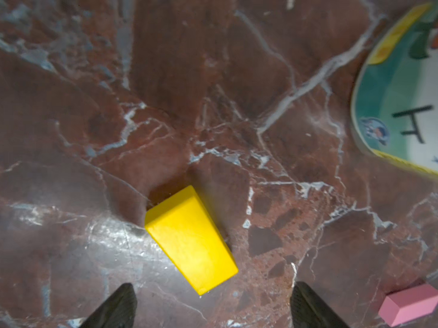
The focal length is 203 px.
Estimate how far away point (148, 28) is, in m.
0.08
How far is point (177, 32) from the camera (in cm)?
8.3
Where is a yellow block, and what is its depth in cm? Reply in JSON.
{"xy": [190, 240], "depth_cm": 10.7}
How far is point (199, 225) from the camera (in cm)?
10.5
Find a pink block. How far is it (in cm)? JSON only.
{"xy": [409, 304], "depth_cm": 21.0}
